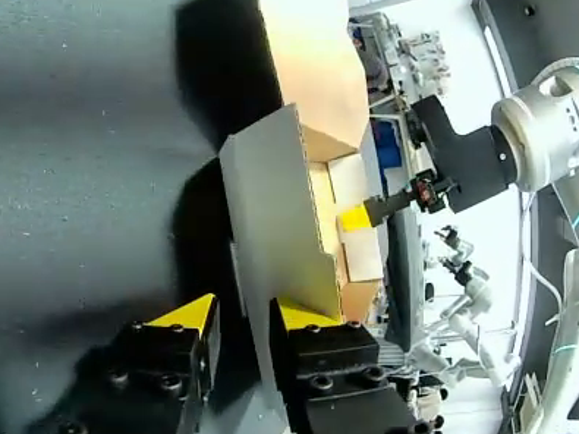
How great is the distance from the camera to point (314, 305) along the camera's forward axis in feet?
0.36

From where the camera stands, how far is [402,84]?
422.4 centimetres

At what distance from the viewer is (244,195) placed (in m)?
0.14

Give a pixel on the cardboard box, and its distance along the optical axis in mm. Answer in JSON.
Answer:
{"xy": [288, 208], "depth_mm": 117}

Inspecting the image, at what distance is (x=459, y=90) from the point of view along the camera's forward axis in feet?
13.17

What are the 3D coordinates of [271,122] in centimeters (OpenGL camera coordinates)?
(-0.7, 3.8, -12.0)

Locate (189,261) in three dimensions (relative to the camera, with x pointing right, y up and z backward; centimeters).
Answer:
(-4.5, -2.1, -13.4)

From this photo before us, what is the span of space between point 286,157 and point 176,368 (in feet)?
0.27

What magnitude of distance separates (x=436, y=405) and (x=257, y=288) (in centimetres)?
541.9

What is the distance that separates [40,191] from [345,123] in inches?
9.02

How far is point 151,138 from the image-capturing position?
11.9 cm

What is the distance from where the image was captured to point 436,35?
13.057 ft

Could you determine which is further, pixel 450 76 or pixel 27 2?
pixel 450 76

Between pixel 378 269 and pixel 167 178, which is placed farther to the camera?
pixel 378 269

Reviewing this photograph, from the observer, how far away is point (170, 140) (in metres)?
0.13

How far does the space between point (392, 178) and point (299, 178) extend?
14.934 feet

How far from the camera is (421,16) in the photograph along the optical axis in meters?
3.95

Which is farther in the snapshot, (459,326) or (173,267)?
(459,326)
